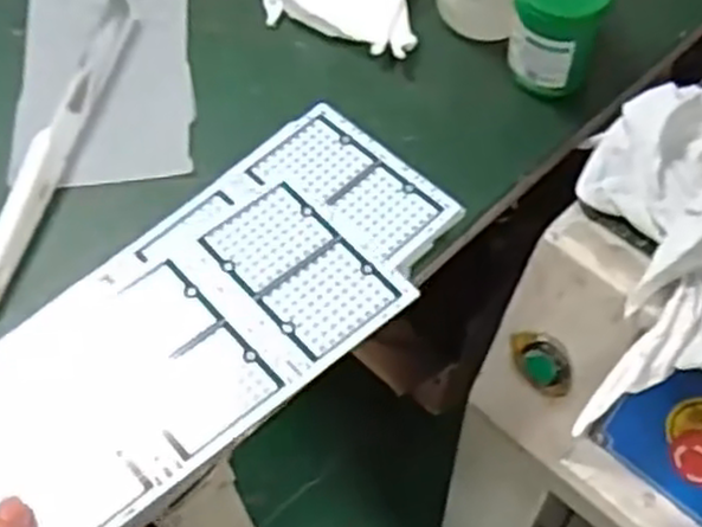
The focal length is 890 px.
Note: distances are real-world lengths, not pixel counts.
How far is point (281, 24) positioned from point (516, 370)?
30.0cm

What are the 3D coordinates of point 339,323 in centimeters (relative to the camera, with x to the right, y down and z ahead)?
(-0.6, 3.3, 48.1)

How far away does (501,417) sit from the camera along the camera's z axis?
0.629 metres

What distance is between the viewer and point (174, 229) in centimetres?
51.8

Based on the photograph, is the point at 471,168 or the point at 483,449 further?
the point at 483,449

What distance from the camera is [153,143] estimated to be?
23.68 inches

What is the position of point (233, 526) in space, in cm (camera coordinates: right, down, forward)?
(-7.6, 17.2, 57.7)

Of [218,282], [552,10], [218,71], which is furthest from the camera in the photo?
[218,71]

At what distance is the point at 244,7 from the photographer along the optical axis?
668 millimetres

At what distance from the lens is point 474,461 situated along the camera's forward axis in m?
0.718

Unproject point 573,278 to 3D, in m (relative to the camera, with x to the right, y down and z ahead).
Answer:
(0.137, 0.009, 0.540)

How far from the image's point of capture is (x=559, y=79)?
0.598 m

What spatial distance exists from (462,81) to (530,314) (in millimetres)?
173

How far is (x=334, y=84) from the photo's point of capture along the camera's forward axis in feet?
2.050

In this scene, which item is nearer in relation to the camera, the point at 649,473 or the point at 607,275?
the point at 607,275

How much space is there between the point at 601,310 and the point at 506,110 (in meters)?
0.162

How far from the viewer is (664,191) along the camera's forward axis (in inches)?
20.69

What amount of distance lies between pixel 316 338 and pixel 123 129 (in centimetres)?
22.4

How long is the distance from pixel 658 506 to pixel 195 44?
458mm

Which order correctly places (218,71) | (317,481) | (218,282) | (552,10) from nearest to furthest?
(218,282) → (552,10) → (218,71) → (317,481)

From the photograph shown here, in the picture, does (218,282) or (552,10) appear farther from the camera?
(552,10)

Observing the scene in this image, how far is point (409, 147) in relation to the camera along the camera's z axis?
0.591 meters

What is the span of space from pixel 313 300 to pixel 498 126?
7.91 inches
